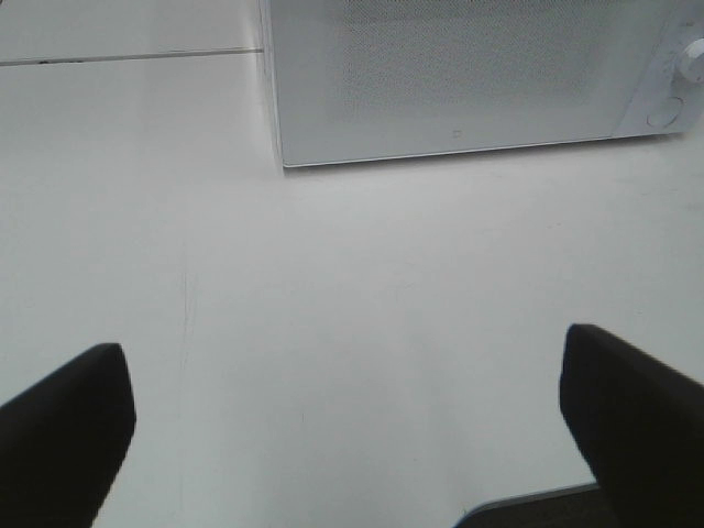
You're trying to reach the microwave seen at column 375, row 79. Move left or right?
right
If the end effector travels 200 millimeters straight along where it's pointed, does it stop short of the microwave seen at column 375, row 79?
yes
